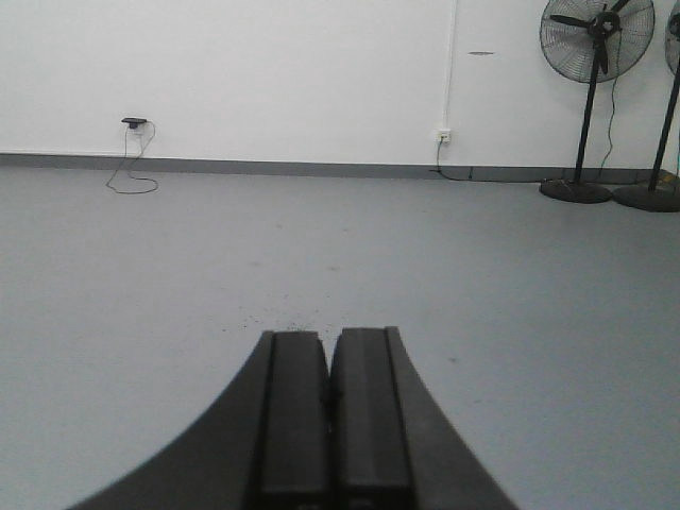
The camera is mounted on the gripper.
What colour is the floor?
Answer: grey
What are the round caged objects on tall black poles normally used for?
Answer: blowing air to cool people or a room
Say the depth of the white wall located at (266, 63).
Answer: 11.0 feet
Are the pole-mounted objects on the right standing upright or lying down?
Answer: standing upright
